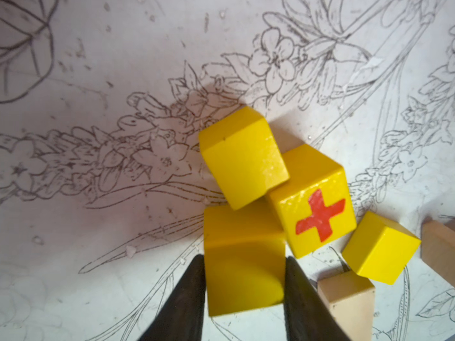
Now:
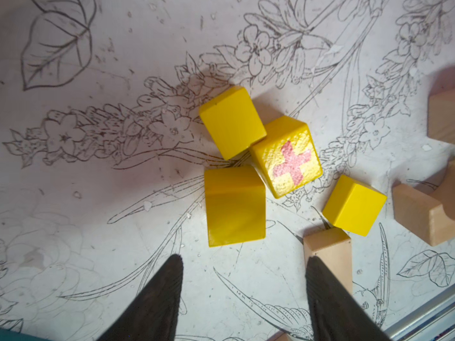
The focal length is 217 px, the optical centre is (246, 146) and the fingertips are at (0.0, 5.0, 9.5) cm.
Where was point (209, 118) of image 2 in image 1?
[214, 157]
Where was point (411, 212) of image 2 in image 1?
[447, 257]
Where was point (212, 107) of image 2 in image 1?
[220, 143]
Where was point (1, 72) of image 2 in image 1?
out of view
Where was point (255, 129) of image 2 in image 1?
[274, 171]
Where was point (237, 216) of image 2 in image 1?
[246, 275]
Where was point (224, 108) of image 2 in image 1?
[234, 145]
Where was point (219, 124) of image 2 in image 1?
[228, 165]
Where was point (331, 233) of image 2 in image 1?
[352, 280]
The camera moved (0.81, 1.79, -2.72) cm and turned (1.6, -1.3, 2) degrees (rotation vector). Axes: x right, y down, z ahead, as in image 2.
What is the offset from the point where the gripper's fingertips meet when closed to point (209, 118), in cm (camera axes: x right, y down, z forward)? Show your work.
In image 1: (214, 157)
Lens distortion: small
Without the rotation = (214, 157) rotated by (-1.6, 1.3, -2) degrees = (219, 164)
Disparity in y = 164 − 118 = 46 px
Pixels from centre = 164 − 146 = 18 px
Depth = (focal length × move down − pixels from centre × move ahead) / disparity = (217 × 1.79 − 18 × (-2.72)) / 46 = (388.43 − (-48.96)) / 46 = 437.39 / 46 = 9.5 cm
Right of the camera = (x − centre x) × depth / focal length = (209 − 246) × 9.5 / 217 = -1.6 cm
Down from the camera = (y − centre y) × depth / focal length = (118 − 146) × 9.5 / 217 = -1.2 cm
Offset = (right, down, depth) − fingertips = (-1.6, -1.2, 9.5) − (0.0, 5.0, 9.5) = (-1.6, -6.2, 0.0) cm
Between the fingers? no
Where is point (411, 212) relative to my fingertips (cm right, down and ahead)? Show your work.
In image 1: (447, 257)
Lens distortion: small
Without the rotation = (447, 257) rotated by (-1.6, 1.3, -2) degrees = (463, 260)
Disparity in x = 463 − 411 = 52 px
Pixels from centre = 463 − 246 = 217 px
Depth = (focal length × move right − pixels from centre × move ahead) / disparity = (217 × 0.81 − 217 × (-2.72)) / 52 = (175.77 − (-590.24)) / 52 = 766.01 / 52 = 14.7 cm
Right of the camera ≈ 11.3 cm
Down from the camera ≈ 4.2 cm
Offset = (right, down, depth) − fingertips = (11.3, 4.2, 14.7) − (0.0, 5.0, 9.5) = (11.3, -0.8, 5.2) cm
Between the fingers? no
